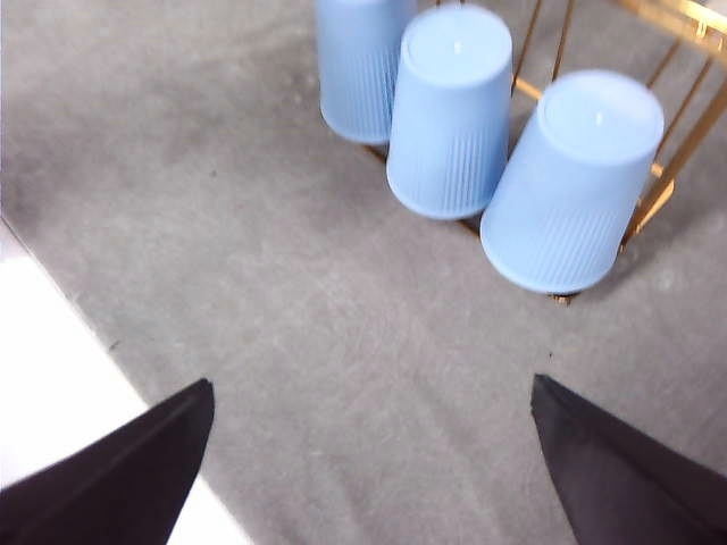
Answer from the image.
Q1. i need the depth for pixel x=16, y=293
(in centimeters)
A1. 41.4 centimeters

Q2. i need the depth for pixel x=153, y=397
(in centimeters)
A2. 36.4 centimeters

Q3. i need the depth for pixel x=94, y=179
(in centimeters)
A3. 44.9 centimeters

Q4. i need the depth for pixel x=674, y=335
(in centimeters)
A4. 33.3 centimeters

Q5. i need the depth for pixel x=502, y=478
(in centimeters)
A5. 31.4 centimeters

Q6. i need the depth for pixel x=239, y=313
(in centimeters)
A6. 38.0 centimeters

